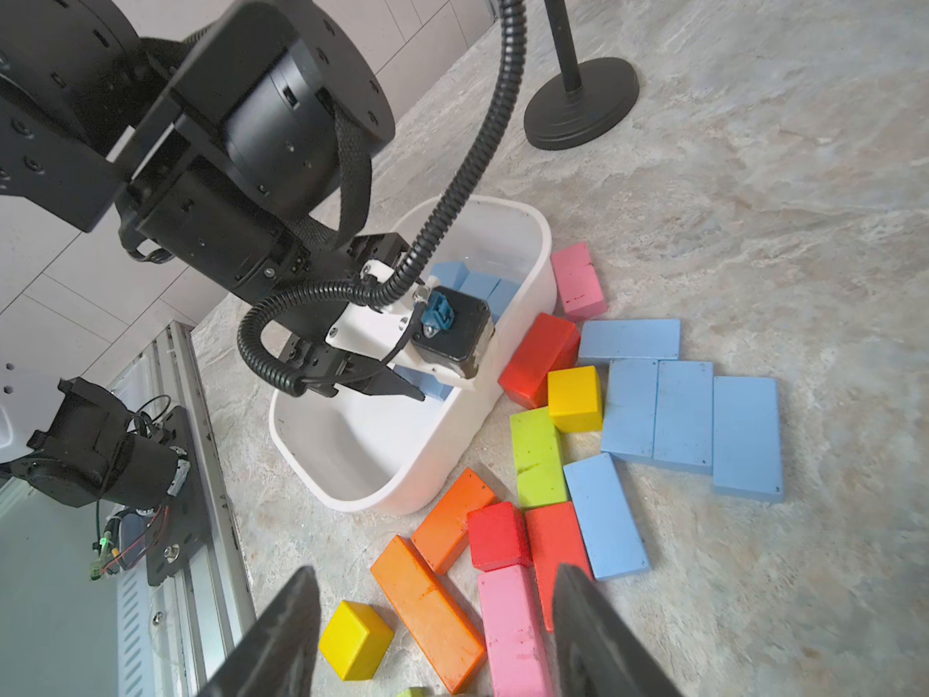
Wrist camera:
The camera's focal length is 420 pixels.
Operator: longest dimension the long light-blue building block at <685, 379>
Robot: 2.5 inches, roughly.
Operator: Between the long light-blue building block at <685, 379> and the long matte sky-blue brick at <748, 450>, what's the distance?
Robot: About 1.9 inches apart.
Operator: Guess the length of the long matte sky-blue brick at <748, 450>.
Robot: Approximately 2.5 inches.
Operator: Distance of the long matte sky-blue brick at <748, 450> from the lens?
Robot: That's 8.8 inches.
